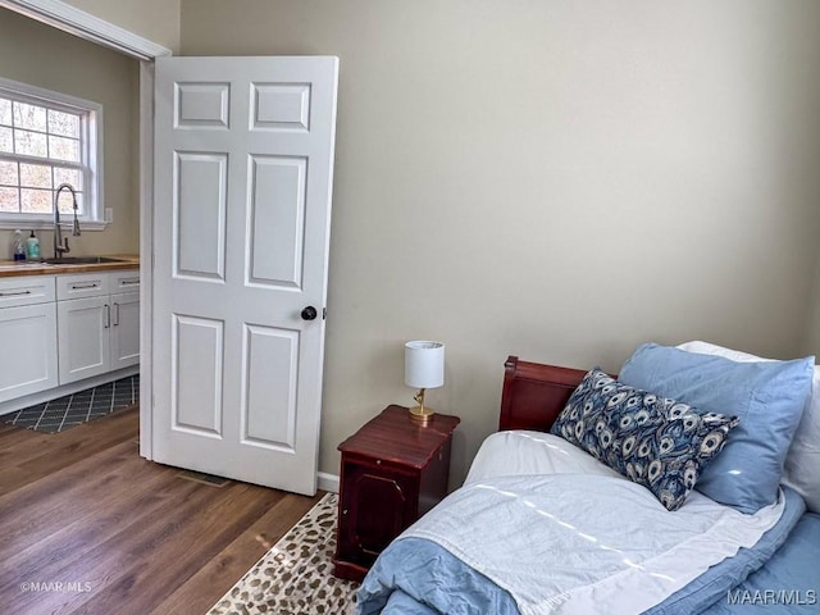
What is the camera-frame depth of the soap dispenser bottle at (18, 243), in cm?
384.0
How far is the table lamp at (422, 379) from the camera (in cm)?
229.7
